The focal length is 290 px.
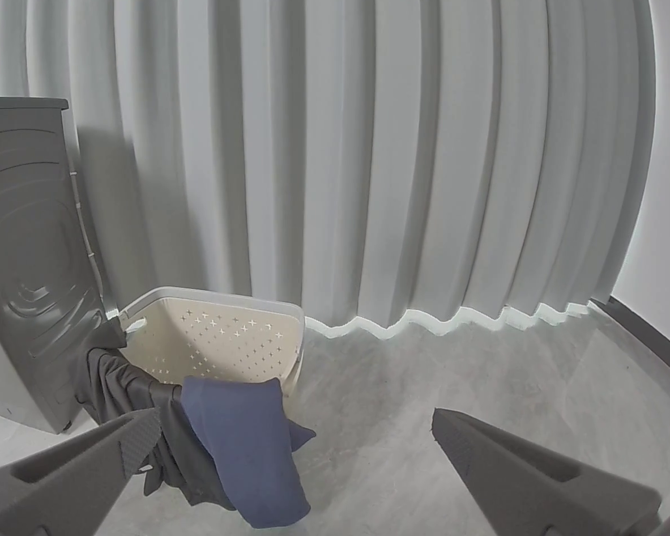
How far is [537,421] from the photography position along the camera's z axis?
2.398 ft

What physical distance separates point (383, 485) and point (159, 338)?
62.9 cm

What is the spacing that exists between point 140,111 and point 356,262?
83.1cm

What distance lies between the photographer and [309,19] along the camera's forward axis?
69.3cm

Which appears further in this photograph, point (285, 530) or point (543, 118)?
point (543, 118)

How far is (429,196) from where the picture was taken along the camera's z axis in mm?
967

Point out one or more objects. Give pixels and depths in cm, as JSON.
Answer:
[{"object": "basket", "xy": [221, 339], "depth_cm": 65.9}]

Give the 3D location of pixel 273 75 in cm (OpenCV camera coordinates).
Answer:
(-15.1, -52.1, 69.2)

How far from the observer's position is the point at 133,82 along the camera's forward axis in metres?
0.621

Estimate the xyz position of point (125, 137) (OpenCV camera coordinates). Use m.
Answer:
(-0.636, -0.409, 0.718)

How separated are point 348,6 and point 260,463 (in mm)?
1052

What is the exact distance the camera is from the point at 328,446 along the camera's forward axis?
26.18 inches

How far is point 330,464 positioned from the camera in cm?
61.8

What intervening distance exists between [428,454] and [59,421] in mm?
966

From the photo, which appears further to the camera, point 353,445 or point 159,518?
point 353,445

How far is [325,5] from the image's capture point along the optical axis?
65.9 centimetres

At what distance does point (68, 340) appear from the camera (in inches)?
23.37

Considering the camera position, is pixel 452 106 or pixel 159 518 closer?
pixel 159 518
